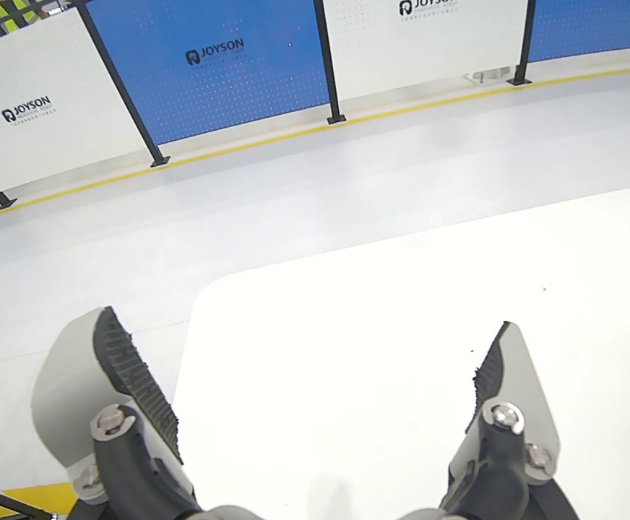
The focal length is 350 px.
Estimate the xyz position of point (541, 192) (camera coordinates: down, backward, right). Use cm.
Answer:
(-33.1, -167.4, 109.5)

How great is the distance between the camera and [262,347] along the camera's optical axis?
35.6 centimetres

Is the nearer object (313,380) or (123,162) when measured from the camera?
(313,380)

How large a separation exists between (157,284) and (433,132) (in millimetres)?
1952

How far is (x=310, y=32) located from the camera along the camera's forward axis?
256.8 centimetres

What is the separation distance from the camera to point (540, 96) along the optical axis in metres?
2.579

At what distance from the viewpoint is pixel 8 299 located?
1.794 metres

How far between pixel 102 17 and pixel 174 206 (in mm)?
1302

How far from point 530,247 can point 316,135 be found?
250.6 centimetres

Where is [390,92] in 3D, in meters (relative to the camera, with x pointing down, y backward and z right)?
(-1.314, -2.898, 0.597)

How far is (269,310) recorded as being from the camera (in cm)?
39.6

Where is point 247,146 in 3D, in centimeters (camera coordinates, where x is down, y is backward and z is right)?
(-85.8, -278.4, -51.3)

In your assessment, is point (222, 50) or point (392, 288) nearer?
point (392, 288)

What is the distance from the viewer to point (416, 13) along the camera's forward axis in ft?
8.360

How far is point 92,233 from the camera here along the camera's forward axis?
2.174 metres

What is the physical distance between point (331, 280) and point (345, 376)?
0.131m

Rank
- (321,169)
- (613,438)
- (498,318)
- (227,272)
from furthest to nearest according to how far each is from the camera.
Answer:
(321,169), (227,272), (498,318), (613,438)

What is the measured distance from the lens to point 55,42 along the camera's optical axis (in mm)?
2373

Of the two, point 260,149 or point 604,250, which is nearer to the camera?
point 604,250

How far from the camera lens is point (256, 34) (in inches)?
99.77

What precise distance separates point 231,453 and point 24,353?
1693mm

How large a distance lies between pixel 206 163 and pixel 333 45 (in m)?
1.224

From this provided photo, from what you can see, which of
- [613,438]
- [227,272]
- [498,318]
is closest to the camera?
[613,438]
